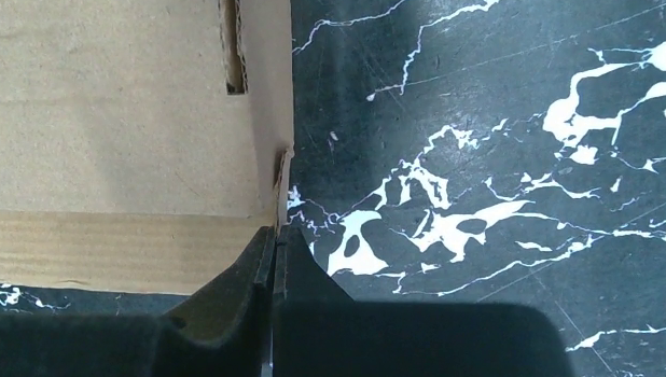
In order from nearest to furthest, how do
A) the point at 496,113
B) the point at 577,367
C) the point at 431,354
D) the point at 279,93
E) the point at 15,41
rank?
the point at 431,354, the point at 15,41, the point at 279,93, the point at 496,113, the point at 577,367

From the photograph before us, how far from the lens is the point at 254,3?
0.103 m

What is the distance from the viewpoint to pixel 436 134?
0.501 feet

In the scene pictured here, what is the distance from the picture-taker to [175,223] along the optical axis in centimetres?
15.6

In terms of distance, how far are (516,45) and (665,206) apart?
74 mm

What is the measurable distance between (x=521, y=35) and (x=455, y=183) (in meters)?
0.050

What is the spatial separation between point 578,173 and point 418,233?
0.055m

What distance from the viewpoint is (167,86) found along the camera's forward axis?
0.100 m

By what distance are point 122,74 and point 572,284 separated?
16.3 cm

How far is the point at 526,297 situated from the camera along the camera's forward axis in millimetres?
178

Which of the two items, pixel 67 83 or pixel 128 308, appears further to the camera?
pixel 128 308

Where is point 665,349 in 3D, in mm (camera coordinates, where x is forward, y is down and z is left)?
(183, 60, -124)

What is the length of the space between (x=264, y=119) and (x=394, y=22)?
54 mm

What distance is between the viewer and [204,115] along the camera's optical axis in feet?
0.335

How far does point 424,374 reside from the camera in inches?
1.23

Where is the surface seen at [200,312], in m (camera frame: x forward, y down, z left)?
(0.077, 0.021, 0.022)

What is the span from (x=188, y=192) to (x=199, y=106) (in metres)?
0.022

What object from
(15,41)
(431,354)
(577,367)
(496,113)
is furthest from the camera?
(577,367)

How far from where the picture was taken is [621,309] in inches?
6.97

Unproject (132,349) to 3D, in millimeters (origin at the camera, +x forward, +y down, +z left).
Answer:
(31, 11, 14)

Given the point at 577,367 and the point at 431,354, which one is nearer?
the point at 431,354

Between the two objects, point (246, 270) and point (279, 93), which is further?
point (279, 93)

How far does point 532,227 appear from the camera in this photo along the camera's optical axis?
0.165m
